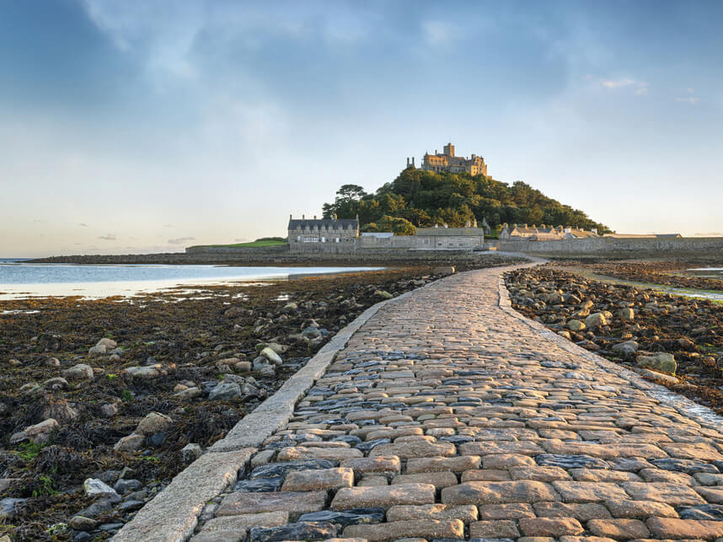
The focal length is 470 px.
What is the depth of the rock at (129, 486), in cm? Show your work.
Edge pixels: (113, 485), (140, 486)
Real span: about 18.7 cm
Apparent span = sqrt((140 - 113)^2 + (486 - 485)^2) = 27 px
Depth = focal length * real span / apparent span = 470 * 18.7 / 27 = 325.5 cm
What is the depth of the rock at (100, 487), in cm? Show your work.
Edge pixels: (83, 491), (115, 490)
Real span: about 21.6 cm
Apparent span = sqrt((115 - 83)^2 + (491 - 490)^2) = 32 px
Depth = focal length * real span / apparent span = 470 * 21.6 / 32 = 317.2 cm
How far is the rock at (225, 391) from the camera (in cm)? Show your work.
Edge pixels: (209, 393), (241, 393)
Real span: about 36.9 cm
Apparent span = 241 - 209 = 32 px
Depth = focal length * real span / apparent span = 470 * 36.9 / 32 = 542.0 cm
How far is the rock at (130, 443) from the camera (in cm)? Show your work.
Edge pixels: (113, 449), (144, 436)
Real span: about 28.7 cm
Apparent span = sqrt((144 - 113)^2 + (449 - 436)^2) = 34 px
Depth = focal length * real span / apparent span = 470 * 28.7 / 34 = 396.7 cm
